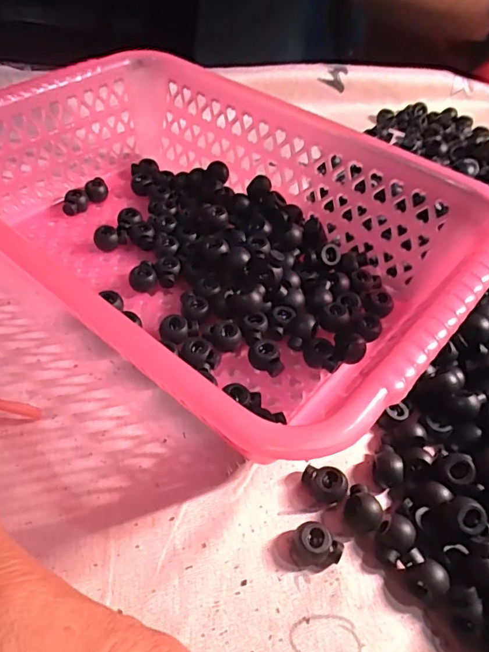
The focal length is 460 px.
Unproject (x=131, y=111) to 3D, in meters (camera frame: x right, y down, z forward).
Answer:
(-0.092, -0.171, 0.380)

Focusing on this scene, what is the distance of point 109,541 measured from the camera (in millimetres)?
204

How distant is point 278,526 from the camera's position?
222mm

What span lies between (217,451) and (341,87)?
42.4cm

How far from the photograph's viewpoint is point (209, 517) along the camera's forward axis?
21.9cm

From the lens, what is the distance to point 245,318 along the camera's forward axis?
0.913 ft

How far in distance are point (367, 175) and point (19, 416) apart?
0.830 feet

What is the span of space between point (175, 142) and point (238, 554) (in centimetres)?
31.8

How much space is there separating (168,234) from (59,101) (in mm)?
125

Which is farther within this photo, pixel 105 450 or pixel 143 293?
pixel 143 293

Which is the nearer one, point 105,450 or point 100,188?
point 105,450

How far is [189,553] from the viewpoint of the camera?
206mm

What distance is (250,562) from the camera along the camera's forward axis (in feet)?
0.68

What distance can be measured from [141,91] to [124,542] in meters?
0.34

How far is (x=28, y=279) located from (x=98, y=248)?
2.07 inches

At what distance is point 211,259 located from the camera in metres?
0.30

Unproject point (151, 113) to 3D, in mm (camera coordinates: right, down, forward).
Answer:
(-77, -172, 386)

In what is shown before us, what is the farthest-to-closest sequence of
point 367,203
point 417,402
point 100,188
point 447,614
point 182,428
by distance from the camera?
point 100,188 > point 367,203 > point 417,402 > point 182,428 > point 447,614

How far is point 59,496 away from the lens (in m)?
0.21

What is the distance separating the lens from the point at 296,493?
0.23 metres

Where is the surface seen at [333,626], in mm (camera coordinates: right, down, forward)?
(39, 132, 194)

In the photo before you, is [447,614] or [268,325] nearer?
[447,614]

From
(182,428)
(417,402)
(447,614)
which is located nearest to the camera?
(447,614)
